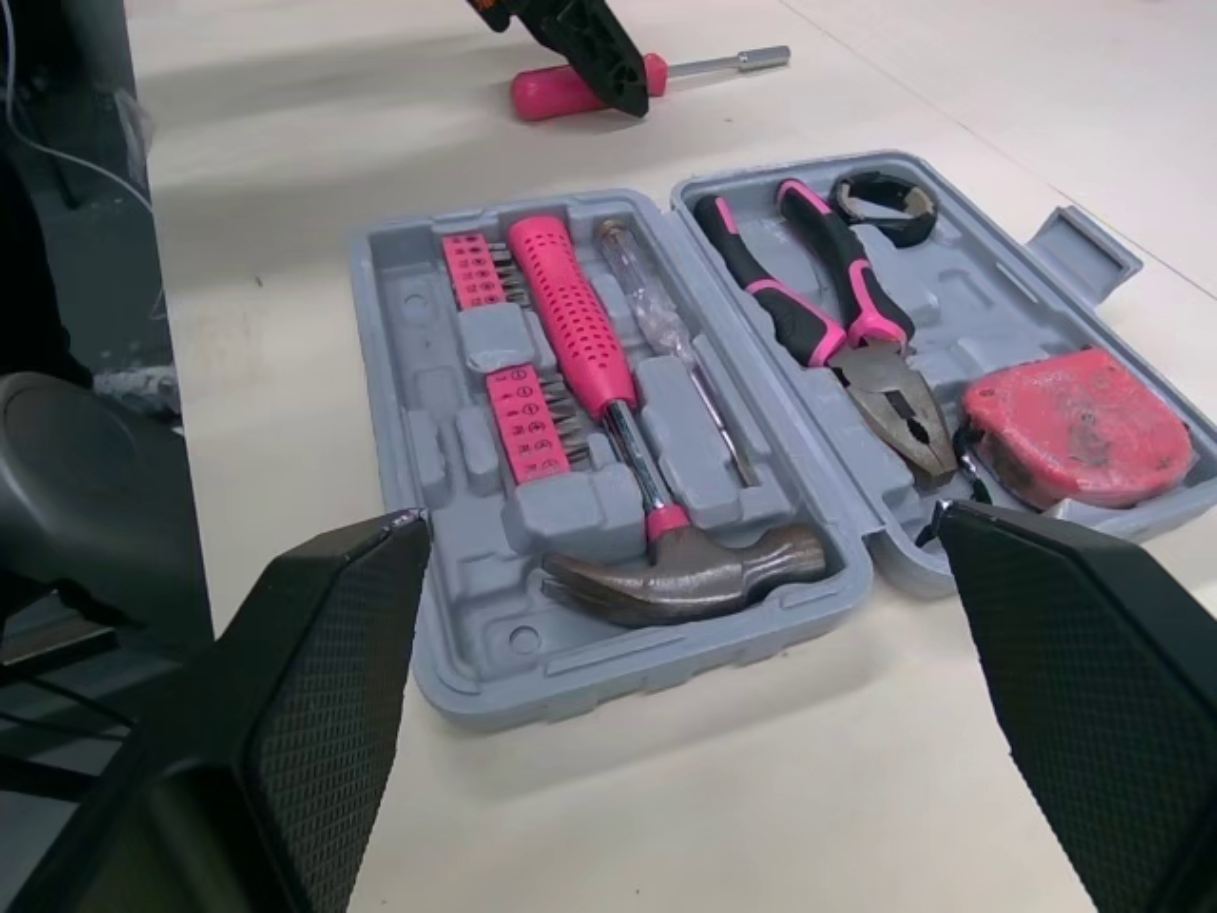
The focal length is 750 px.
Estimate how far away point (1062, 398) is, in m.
0.24
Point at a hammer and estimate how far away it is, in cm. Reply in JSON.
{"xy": [683, 577], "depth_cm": 19.7}
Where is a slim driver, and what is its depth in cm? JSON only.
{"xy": [655, 331], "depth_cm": 26.1}
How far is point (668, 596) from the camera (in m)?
0.19
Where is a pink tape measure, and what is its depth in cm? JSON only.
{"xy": [1075, 428], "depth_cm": 22.8}
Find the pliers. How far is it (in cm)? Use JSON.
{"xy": [888, 388], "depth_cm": 24.5}
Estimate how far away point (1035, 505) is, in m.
0.23
